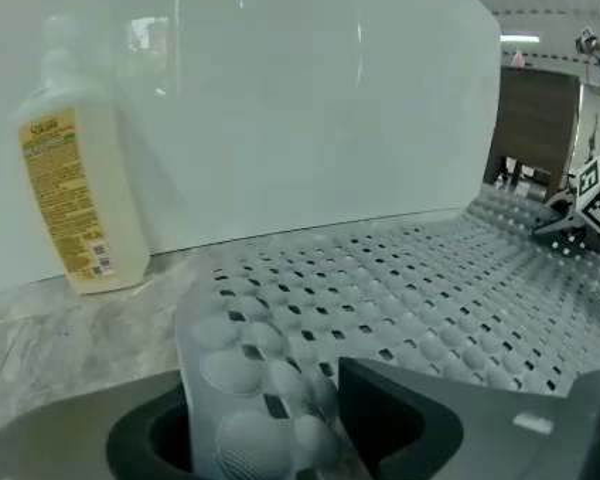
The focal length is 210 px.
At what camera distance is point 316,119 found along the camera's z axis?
0.948 ft

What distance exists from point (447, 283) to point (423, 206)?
0.959ft

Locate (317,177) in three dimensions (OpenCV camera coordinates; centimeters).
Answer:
(2.8, -9.9, 33.2)

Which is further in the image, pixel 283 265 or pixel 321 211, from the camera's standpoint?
pixel 321 211

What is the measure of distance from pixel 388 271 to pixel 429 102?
0.35 meters

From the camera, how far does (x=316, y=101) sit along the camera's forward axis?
276 mm

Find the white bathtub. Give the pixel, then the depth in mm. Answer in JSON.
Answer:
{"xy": [261, 81], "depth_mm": 237}

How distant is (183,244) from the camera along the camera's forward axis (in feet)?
0.95

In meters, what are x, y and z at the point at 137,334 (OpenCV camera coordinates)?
(-0.155, 0.089, 0.161)

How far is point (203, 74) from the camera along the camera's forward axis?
206mm

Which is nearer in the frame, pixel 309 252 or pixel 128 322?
pixel 128 322

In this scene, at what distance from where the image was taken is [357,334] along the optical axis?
173 mm

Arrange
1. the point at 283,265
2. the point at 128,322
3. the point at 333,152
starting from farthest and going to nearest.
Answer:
the point at 333,152
the point at 283,265
the point at 128,322

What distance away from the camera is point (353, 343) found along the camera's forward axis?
166 millimetres

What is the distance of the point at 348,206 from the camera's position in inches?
15.00

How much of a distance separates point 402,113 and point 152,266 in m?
0.47

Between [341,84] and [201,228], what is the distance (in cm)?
29.5

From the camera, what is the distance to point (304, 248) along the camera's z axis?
305 millimetres
